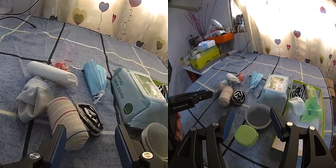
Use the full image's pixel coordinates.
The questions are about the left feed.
width of the white roll at (x=51, y=73) ... 3 centimetres
which nearer the blue face mask at (x=95, y=78) or the black-and-white striped roll at (x=89, y=119) ... the black-and-white striped roll
farther from viewpoint the beige rolled sock at (x=68, y=122) vs the white roll at (x=51, y=73) ... the white roll
the grey sock at (x=33, y=100) depth ... 20 centimetres
